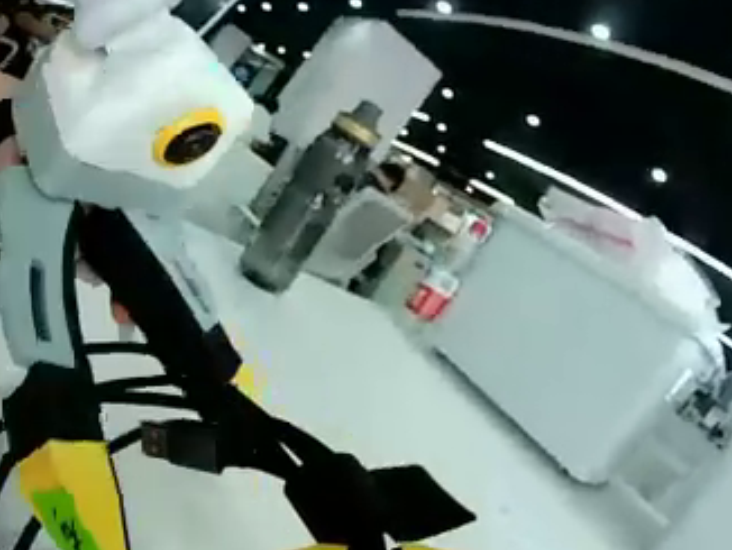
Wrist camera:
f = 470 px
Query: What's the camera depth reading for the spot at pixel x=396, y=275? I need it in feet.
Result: approx. 10.6 ft
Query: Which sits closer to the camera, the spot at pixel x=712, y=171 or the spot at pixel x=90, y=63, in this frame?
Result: the spot at pixel x=90, y=63
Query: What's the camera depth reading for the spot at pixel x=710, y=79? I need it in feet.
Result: approx. 7.2 ft
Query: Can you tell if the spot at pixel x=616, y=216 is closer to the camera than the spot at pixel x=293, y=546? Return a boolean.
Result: false
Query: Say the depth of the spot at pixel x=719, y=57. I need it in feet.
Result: approx. 7.1 ft
